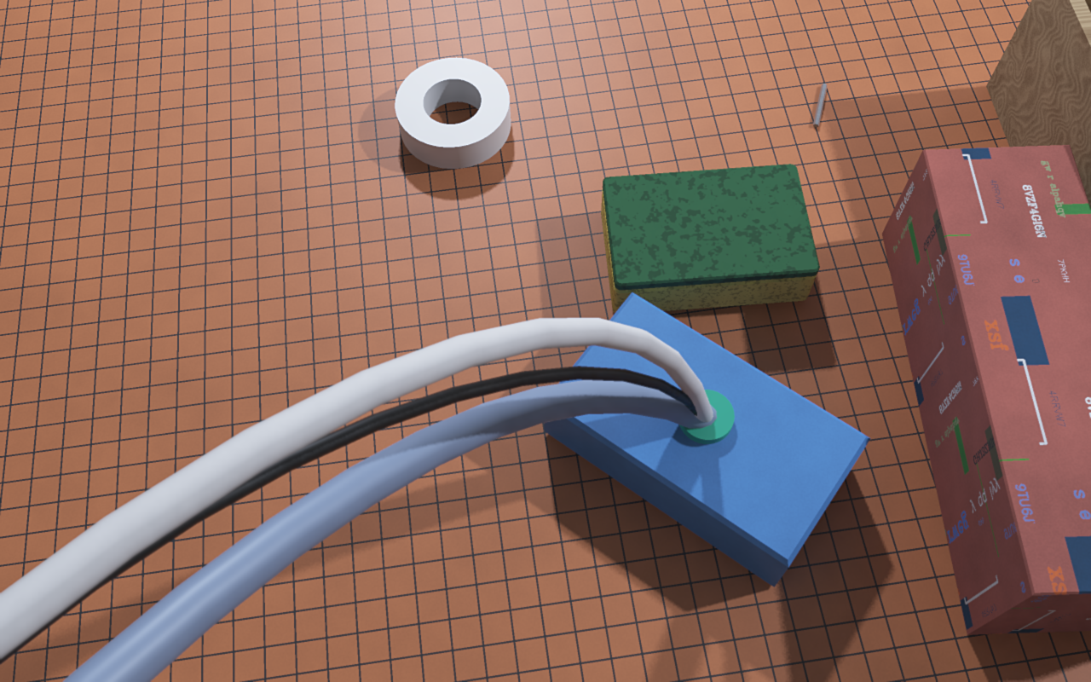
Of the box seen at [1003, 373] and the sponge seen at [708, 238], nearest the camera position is the box.
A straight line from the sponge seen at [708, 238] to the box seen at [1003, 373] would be 15.0 centimetres long.
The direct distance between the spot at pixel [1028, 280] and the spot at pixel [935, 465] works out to 9.3 centimetres.
